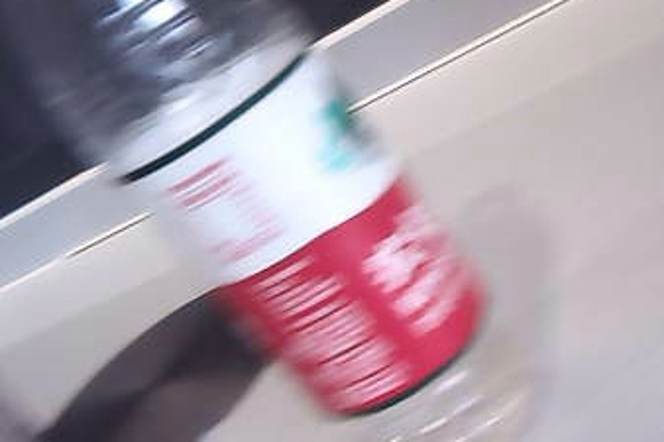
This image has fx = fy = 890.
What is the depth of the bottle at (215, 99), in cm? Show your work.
Physical span: about 6.2 cm
Edges: (115, 175), (308, 30)
Span in pixels = sqrt((308 - 115)^2 + (175 - 30)^2) = 241 px
Depth = focal length * physical span / span in pixels = 890 * 6.2 / 241 = 22.9 cm
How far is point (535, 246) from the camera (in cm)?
35.7
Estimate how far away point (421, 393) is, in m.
0.25
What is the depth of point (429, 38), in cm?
62.8
